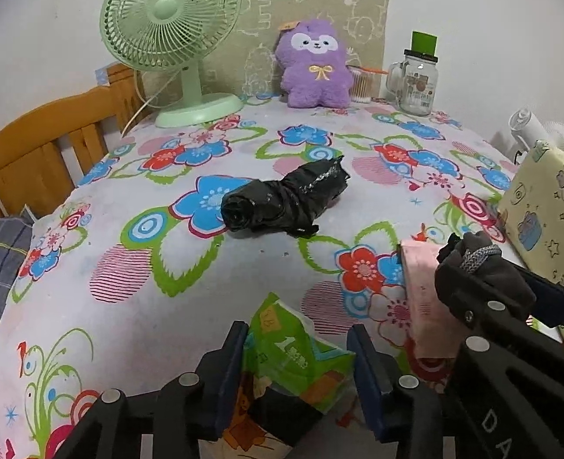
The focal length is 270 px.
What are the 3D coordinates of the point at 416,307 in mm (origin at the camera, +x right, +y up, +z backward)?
(78, -44, -139)

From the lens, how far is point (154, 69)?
0.334 meters

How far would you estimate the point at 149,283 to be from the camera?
168 mm

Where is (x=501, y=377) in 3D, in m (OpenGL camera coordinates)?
(0.049, -0.032, -0.039)

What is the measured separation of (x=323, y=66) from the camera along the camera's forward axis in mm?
430

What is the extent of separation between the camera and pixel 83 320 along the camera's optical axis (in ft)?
0.469

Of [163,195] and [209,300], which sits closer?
[209,300]

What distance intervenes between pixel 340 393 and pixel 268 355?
33 millimetres

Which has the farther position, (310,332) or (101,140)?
(101,140)

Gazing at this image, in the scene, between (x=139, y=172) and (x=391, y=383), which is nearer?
(x=391, y=383)

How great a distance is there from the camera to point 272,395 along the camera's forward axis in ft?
0.279

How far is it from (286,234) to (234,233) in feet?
0.130

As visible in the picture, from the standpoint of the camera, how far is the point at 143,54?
0.986ft

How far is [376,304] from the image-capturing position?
5.95 inches

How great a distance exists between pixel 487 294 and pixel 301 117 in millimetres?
404

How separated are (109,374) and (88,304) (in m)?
0.062

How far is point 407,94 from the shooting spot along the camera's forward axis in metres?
0.461

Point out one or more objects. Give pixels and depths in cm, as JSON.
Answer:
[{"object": "pouch", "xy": [478, 260], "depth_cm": 9.8}, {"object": "pink packet", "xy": [426, 303], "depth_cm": 13.8}, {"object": "yellow cartoon-printed packet", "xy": [249, 448], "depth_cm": 7.4}, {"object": "flowered table", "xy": [118, 260], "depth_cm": 18.5}, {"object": "green tissue packet", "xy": [290, 361], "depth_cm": 9.4}]
